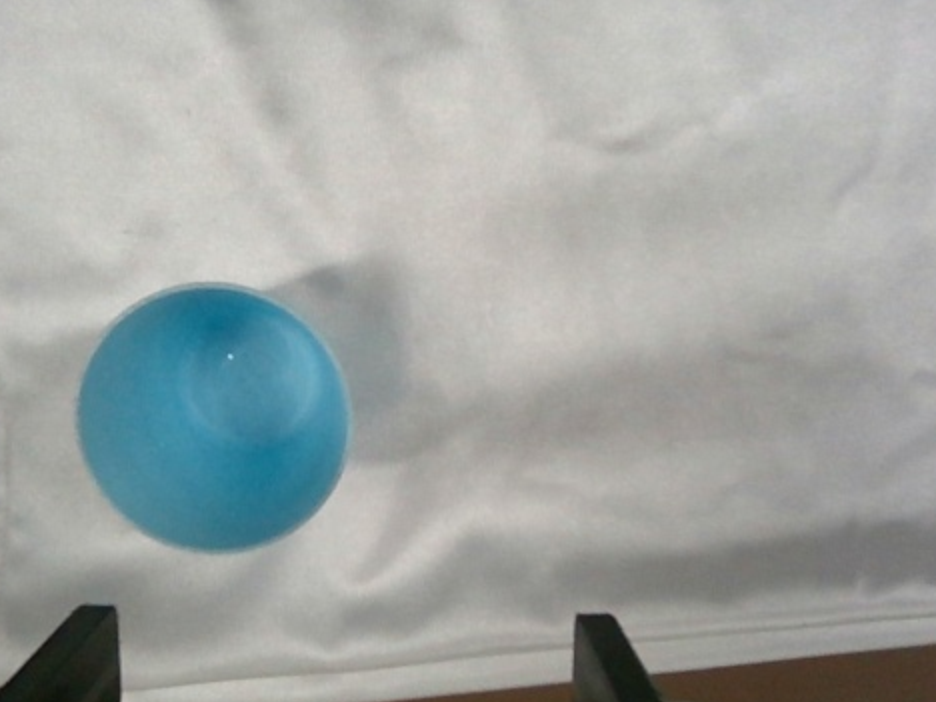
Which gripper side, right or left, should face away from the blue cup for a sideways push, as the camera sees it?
right

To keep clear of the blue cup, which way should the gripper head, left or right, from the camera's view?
right

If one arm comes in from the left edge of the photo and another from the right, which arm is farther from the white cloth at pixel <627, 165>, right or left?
left

